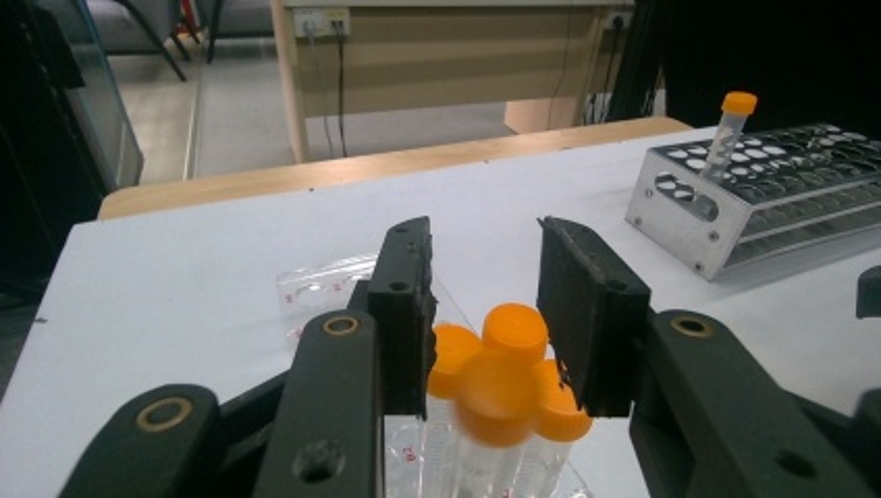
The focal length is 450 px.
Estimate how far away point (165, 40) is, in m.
2.981
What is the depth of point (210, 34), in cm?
336.6
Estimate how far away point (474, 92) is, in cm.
170.9
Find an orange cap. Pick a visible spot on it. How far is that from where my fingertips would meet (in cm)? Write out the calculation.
Where the fingertips would meet: pixel (479, 256), depth ≈ 11.2 cm
Orange cap: pixel (458, 345), depth ≈ 13.5 cm
Ahead = object depth − fingertip depth = 13.5 − 11.2 = 2.3 cm
Right of the fingertips ≈ -0.4 cm
Down from the fingertips ≈ 2.7 cm
Total distance = √(ahead² + right² + down²) = √(2.3² + (-0.4)² + 2.7²) = 3.6 cm
